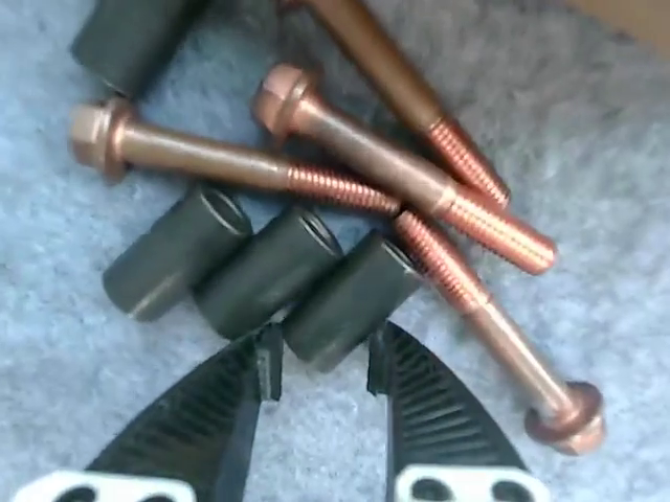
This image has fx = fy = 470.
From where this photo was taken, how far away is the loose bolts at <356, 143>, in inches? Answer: 4.1 in
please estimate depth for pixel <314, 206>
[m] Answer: 0.120 m
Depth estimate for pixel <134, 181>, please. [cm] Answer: 12.1 cm
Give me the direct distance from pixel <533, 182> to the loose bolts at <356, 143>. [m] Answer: 0.044 m
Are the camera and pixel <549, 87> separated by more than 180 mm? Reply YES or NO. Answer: NO
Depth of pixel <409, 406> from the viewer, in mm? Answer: 94 mm
